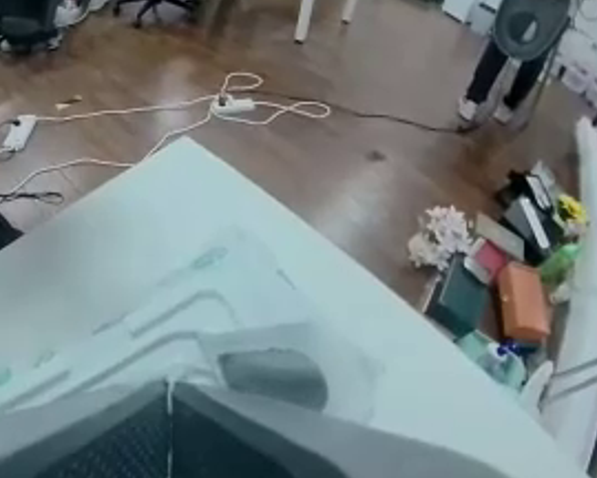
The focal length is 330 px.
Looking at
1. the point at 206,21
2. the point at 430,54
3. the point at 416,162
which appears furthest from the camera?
the point at 430,54

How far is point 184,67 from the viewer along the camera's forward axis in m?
1.703

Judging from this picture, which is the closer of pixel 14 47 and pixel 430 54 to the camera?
pixel 14 47

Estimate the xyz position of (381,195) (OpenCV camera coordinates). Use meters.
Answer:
(0.356, -0.179, 1.488)

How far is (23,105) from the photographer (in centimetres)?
126.8

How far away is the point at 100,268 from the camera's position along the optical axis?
191mm

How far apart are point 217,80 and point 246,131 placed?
0.457 m

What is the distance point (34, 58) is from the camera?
1506 millimetres

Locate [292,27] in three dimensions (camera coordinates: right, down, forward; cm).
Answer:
(4.8, -156.4, 230.5)

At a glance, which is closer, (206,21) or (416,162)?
(416,162)

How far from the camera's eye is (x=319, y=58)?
2076mm

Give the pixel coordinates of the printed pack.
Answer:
[158, 330]

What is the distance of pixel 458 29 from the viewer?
3.232 meters

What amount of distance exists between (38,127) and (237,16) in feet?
5.803

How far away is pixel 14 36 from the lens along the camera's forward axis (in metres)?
1.446

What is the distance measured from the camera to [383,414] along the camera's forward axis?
7.77 inches

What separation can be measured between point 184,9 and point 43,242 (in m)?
2.784

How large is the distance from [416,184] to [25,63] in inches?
93.91
